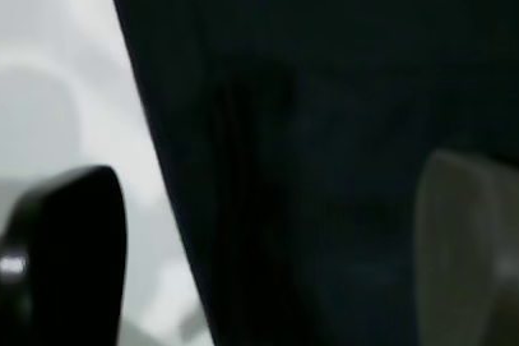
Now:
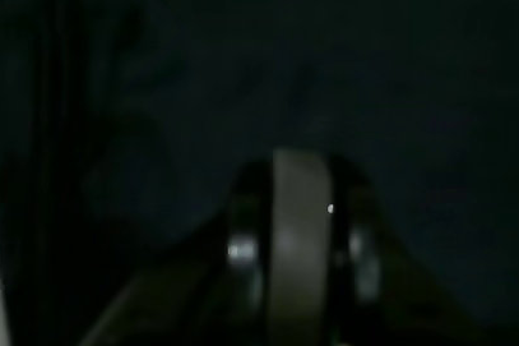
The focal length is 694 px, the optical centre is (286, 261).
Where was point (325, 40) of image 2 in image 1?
[444, 61]
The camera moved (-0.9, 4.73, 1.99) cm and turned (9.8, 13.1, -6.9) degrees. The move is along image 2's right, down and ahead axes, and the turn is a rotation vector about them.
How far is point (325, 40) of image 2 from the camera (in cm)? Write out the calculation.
Same point in image 1: (444, 61)
Lens distortion: small
With the camera's turn undone = (444, 61) rotated by (-9.8, -13.1, 6.9) degrees = (295, 198)
Parallax in y = 198 - 40 = 158 px
Pixels from centre = 198 - 261 = -63 px
Depth = (focal length * move down - pixels from centre * move ahead) / parallax = (694 * 4.73 - (-63) * 1.99) / 158 = (3282.62 - (-125.37)) / 158 = 3407.99 / 158 = 21.6 cm
